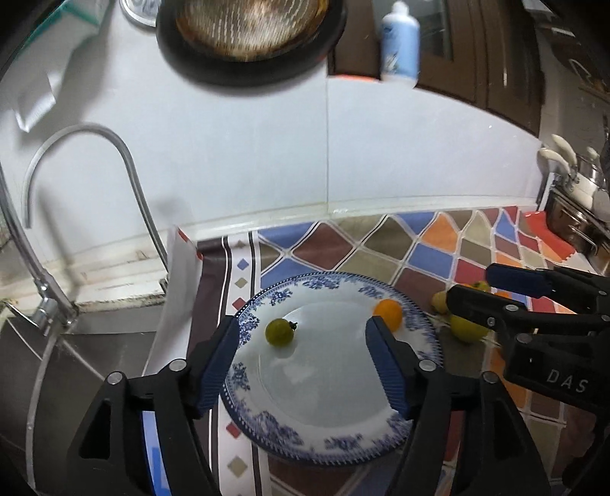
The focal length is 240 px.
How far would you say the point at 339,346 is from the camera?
22.1 centimetres

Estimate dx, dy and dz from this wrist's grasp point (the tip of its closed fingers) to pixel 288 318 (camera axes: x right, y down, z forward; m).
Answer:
(-0.015, 0.030, 0.120)

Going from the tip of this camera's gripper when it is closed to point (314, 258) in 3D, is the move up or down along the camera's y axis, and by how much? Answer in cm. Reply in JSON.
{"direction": "up", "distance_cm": 3.6}

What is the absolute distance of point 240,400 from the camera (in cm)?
17.0

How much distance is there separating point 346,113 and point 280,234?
195mm

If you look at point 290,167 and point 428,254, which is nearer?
point 290,167

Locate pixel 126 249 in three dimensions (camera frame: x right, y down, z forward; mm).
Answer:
(-292, -16, 308)

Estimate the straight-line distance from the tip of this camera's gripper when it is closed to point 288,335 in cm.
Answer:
9.4

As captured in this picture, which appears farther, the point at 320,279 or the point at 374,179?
the point at 374,179

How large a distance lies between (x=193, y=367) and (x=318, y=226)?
0.924 feet

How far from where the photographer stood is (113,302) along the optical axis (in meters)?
0.288

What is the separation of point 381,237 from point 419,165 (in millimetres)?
143

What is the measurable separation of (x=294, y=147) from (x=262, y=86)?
0.311 feet

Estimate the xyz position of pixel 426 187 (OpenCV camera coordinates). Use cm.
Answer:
(22.1, -12.7, 36.2)

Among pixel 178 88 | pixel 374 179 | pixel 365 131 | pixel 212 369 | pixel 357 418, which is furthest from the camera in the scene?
pixel 374 179

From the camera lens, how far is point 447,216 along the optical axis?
0.362 metres

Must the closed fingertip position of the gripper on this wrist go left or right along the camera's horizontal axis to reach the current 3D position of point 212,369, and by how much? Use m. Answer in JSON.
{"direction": "left", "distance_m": 0.033}

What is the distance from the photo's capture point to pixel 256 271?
0.325 metres

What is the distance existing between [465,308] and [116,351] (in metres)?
0.388

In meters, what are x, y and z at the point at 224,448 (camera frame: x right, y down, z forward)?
(-0.066, 0.159, 0.142)

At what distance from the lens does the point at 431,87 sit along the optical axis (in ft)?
1.004

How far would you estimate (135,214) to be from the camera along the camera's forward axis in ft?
0.943

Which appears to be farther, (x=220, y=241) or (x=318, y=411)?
(x=220, y=241)

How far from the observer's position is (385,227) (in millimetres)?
351

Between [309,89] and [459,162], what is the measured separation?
30.3 centimetres

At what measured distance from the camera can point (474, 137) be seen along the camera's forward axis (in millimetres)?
310

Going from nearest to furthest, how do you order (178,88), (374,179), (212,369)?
(212,369) → (178,88) → (374,179)
